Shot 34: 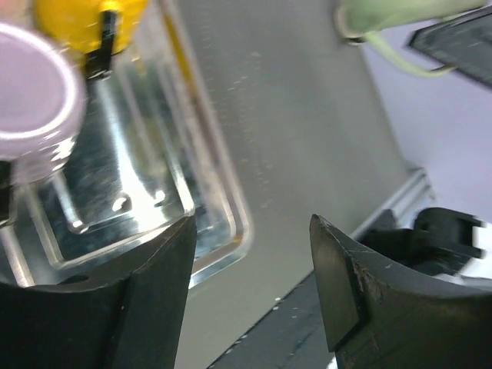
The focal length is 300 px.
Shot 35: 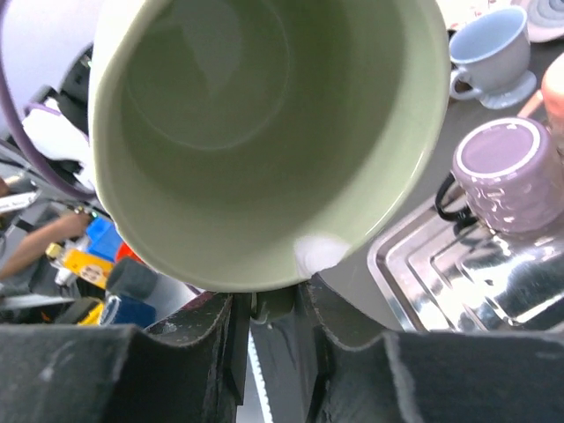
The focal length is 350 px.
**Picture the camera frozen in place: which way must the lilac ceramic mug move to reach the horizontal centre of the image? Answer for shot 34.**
Right

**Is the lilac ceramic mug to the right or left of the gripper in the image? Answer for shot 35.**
Right

